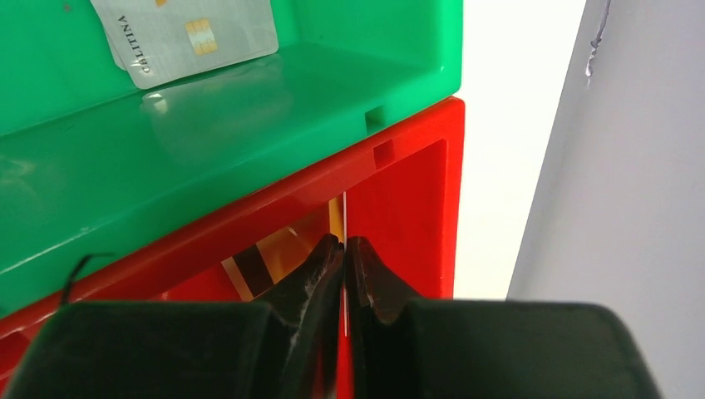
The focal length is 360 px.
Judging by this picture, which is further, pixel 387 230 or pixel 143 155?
pixel 387 230

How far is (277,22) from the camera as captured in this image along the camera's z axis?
139mm

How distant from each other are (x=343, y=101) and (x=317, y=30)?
56mm

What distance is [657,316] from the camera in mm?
328

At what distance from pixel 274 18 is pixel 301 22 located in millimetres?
10

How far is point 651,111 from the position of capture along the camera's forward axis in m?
0.29

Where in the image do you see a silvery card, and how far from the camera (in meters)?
[191,33], 0.123 meters

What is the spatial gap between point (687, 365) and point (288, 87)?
0.43 meters

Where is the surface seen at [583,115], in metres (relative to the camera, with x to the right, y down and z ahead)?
(0.219, -0.077, 0.333)

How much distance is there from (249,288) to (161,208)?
100mm

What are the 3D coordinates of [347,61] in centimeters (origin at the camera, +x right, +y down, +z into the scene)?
(-0.1, -4.5, 11.8)

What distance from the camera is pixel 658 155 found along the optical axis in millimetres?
292

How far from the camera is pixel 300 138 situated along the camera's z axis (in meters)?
0.08

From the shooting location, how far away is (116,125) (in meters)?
0.10

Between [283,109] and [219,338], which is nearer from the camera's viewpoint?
[219,338]

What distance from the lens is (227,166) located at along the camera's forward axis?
76 millimetres

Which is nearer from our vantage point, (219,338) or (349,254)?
(219,338)

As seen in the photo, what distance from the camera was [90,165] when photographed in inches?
3.34

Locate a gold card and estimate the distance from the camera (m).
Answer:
[274,253], 0.160 m
